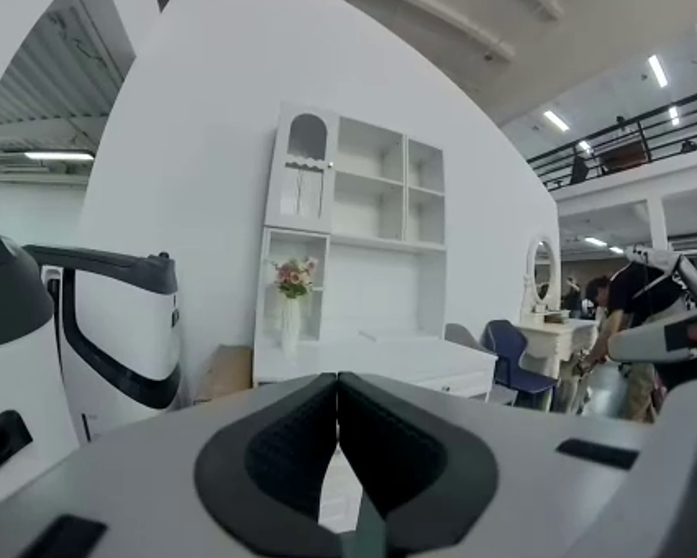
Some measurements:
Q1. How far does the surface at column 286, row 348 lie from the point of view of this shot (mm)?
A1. Around 938 millimetres

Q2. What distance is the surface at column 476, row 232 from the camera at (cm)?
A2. Around 180.5 centimetres

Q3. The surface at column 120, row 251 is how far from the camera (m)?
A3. Around 0.965 metres

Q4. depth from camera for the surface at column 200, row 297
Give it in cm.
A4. Around 112.7 centimetres

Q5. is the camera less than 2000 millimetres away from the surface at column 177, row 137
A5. Yes

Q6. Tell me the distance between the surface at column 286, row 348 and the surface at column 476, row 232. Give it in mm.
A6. Around 1637 millimetres

